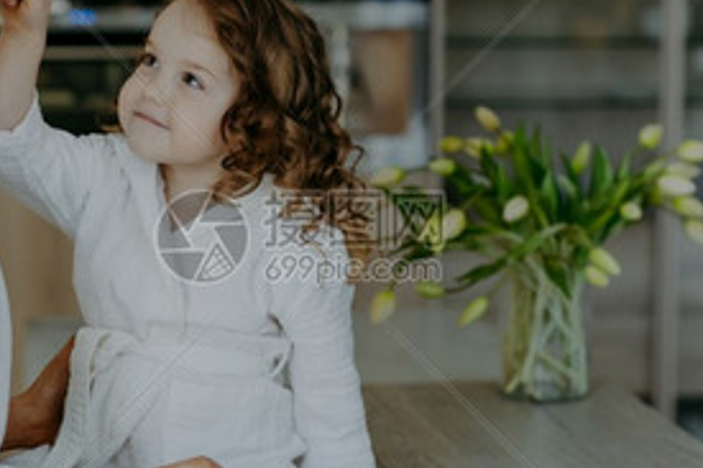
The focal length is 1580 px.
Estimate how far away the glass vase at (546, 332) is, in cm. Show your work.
Edge pixels: (534, 263), (534, 403)
Real size ≈ 17.1 cm
Size in the image = 403 − 263 = 140 px
Distance from the camera = focal length × real size ÷ size in the image = 1580 × 17.1 ÷ 140 = 193.0 cm
